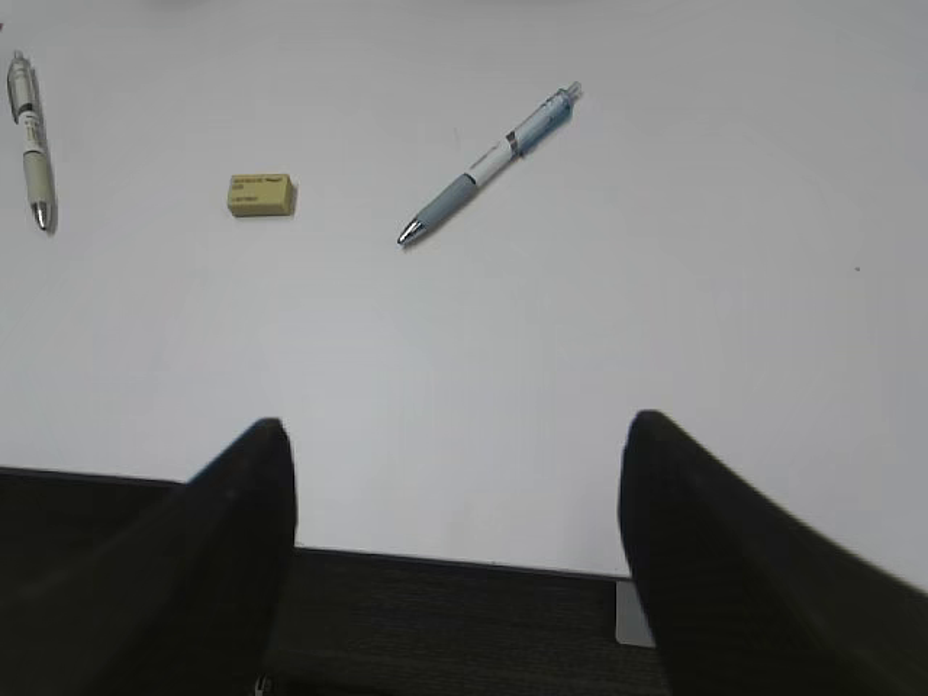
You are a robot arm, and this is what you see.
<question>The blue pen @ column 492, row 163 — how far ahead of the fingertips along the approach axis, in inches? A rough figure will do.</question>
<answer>11 in.</answer>
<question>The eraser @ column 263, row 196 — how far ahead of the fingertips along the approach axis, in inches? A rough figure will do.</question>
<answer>11 in.</answer>
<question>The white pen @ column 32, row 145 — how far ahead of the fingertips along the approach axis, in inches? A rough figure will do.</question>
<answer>13 in.</answer>
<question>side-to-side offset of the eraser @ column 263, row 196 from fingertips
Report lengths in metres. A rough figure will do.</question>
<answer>Left: 0.10 m.</answer>
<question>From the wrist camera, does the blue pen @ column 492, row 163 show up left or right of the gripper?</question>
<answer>Right.</answer>
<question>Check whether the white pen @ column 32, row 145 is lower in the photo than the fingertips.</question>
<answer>No.</answer>
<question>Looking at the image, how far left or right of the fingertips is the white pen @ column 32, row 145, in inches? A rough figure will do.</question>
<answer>Left: 9 in.</answer>
